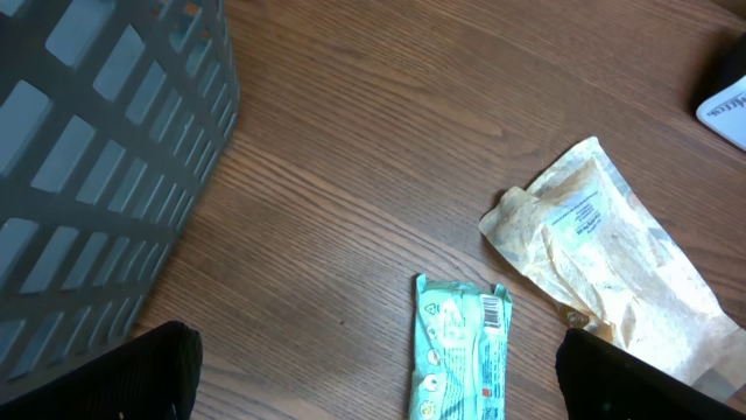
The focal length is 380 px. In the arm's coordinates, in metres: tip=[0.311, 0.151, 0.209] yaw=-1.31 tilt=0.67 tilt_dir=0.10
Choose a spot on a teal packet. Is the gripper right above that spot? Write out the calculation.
Teal packet: at (462, 322)
Spot straight below the gripper: (340, 306)
Offset right in the image ≈ 0.094 m
Offset up in the image ≈ -0.012 m
Image right, in the arm's axes = (cos(yaw), sin(yaw)) = (cos(-1.31), sin(-1.31)) = (0.258, -0.966)
Image up, in the arm's axes = (-sin(yaw), cos(yaw)) = (0.966, 0.258)
Move = offset right × image right + offset up × image up = 0.094 × (0.258, -0.966) + (-0.012) × (0.966, 0.258) = (0.013, -0.094) m
New position = tip + move = (0.311, 0.151) + (0.013, -0.094) = (0.324, 0.057) m
Distance to move = √(0.013² + (-0.094)²) = 0.095 m
Lined up (within 0.02 m)? 0.095 ≥ 0.02, so no
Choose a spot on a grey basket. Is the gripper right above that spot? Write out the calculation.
Grey basket: at (120, 92)
Spot straight below the gripper: (340, 306)
Offset right in the image ≈ -0.091 m
Offset up in the image ≈ 0.085 m
Image right, in the arm's axes = (cos(yaw), sin(yaw)) = (cos(-1.31), sin(-1.31)) = (0.258, -0.966)
Image up, in the arm's axes = (-sin(yaw), cos(yaw)) = (0.966, 0.258)
Move = offset right × image right + offset up × image up = -0.091 × (0.258, -0.966) + 0.085 × (0.966, 0.258) = (0.059, 0.110) m
New position = tip + move = (0.311, 0.151) + (0.059, 0.110) = (0.370, 0.261) m
Distance to move = √(0.059² + 0.110²) = 0.125 m
Lined up (within 0.02 m)? 0.125 ≥ 0.02, so no
